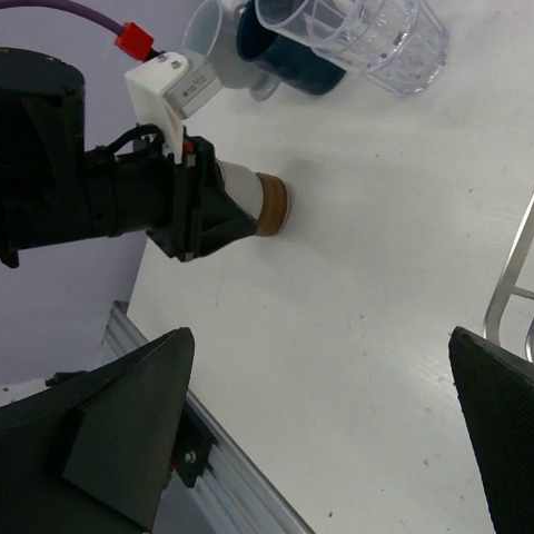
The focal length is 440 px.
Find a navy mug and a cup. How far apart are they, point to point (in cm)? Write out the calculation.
Navy mug: at (280, 56), depth ≈ 39.1 cm
Cup: at (210, 33), depth ≈ 48.5 cm
Gap across the image ≈ 11.4 cm
Depth gap = 48.5 - 39.1 = 9.4 cm
Distance = sqrt(gap across the image^2 + depth gap^2) = sqrt(11.4^2 + 9.4^2) = 14.8 cm
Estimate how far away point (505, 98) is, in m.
0.31
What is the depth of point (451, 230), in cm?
32.3
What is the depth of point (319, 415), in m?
0.39
